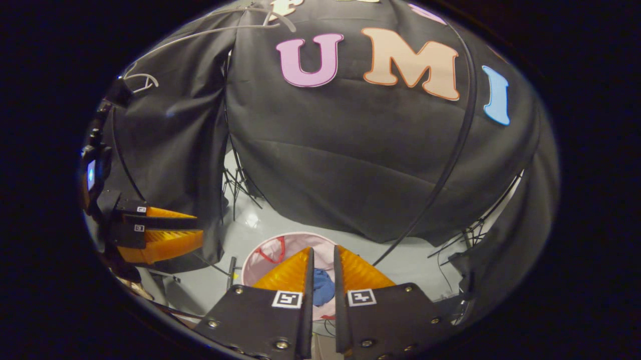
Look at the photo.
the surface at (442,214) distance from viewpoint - 24.7 inches
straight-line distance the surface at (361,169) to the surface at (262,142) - 19.5 inches
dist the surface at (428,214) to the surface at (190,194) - 49.3 inches
